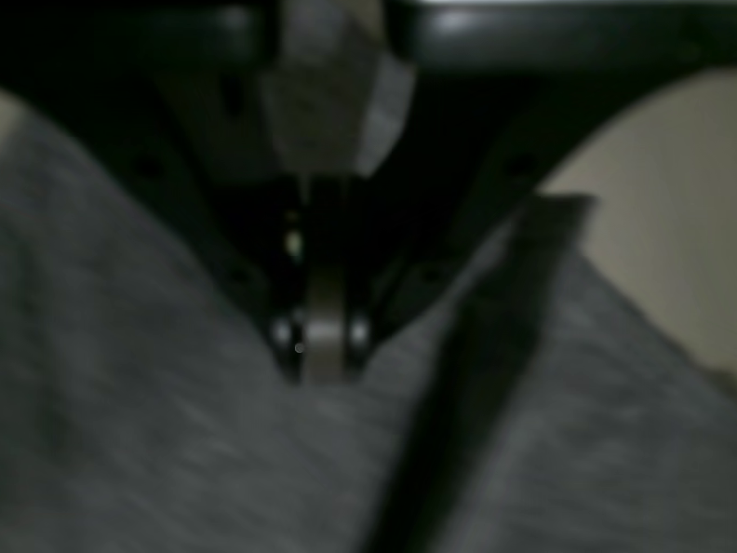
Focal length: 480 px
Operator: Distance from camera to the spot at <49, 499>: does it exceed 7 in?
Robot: No
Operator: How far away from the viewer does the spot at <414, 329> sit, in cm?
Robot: 16.7 cm
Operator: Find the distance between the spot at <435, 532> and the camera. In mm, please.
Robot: 160 mm
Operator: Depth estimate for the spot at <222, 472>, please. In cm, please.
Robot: 12.0 cm
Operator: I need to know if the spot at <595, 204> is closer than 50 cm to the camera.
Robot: Yes
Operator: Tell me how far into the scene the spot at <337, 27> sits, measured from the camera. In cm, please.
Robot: 16.2 cm
